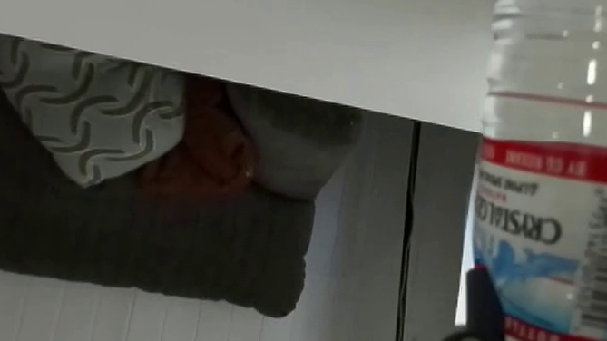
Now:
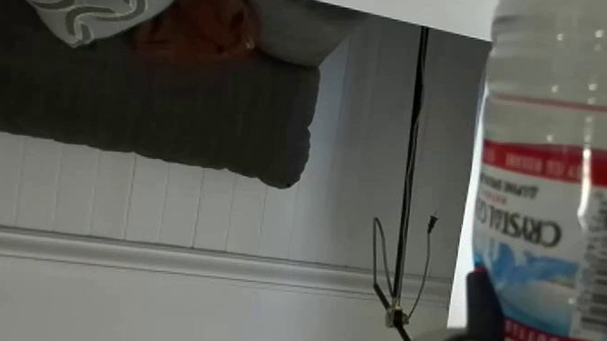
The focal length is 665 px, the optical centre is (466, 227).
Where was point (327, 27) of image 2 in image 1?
[321, 154]
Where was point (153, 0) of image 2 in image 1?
[161, 140]
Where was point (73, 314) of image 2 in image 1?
out of view
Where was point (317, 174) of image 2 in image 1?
[312, 304]
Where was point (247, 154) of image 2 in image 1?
[244, 283]
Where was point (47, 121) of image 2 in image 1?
[53, 259]
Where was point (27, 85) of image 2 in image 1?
[37, 225]
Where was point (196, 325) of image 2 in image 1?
out of view
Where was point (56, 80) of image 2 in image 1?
[65, 219]
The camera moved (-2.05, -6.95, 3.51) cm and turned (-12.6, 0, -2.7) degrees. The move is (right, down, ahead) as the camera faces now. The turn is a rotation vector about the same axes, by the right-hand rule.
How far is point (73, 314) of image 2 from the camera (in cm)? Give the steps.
Same point in image 1: out of view, so can't triangulate
Estimated depth ≈ 170.9 cm
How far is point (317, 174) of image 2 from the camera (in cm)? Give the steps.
Same point in image 1: (312, 304)
Lens distortion: small
With the camera's turn undone = (312, 304) rotated by (12.6, 0, 2.7) degrees = (312, 150)
Shift in y = 150 - 174 = -24 px
Pixels from centre = 150 - 227 = -77 px
Depth = (focal length * move down - pixels from centre * move ahead) / shift = (665 * (-6.95) - (-77) * 3.51) / (-24) = (-4621.75 - (-270.27)) / (-24) = -4351.48 / (-24) = 181.3 cm
